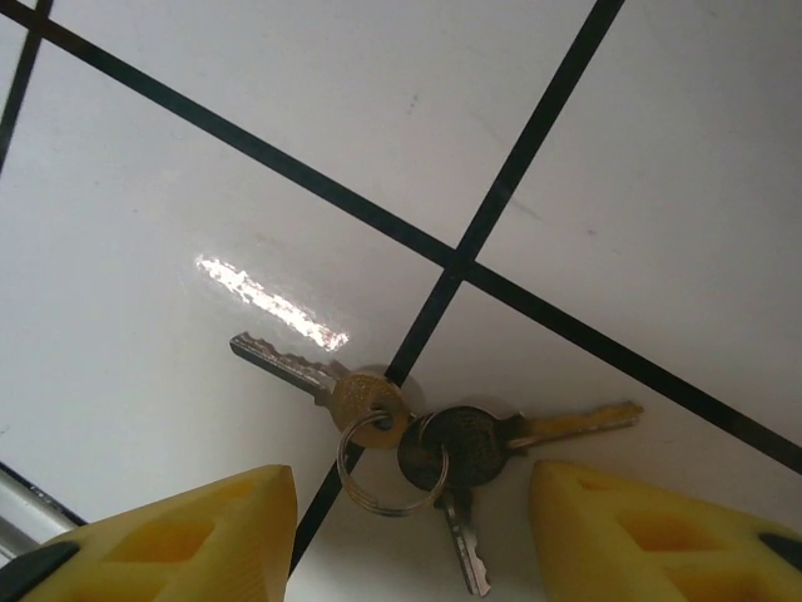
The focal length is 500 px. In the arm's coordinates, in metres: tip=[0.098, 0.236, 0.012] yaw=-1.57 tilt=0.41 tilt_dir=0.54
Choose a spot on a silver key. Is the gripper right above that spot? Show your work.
Silver key: pixel (455, 502)
Going straight down, the gripper lands at: (414, 481)
Offset right in the image ≈ 0.008 m
Offset up in the image ≈ -0.004 m
Image right, in the arm's axes = (cos(yaw), sin(yaw)) = (cos(-1.57), sin(-1.57)) = (0.001, -1.000)
Image up, in the arm's axes = (-sin(yaw), cos(yaw)) = (1.000, 0.001)
Move = offset right * image right + offset up * image up = 0.008 * (0.001, -1.000) + (-0.004) * (1.000, 0.001) = (-0.004, -0.008) m
New position = tip + move = (0.098, 0.236) + (-0.004, -0.008) = (0.094, 0.228) m
Distance to move = sqrt((-0.004)^2 + (-0.008)^2) = 0.009 m
Lined up (within 0.02 m)? 0.009 < 0.02, so yes
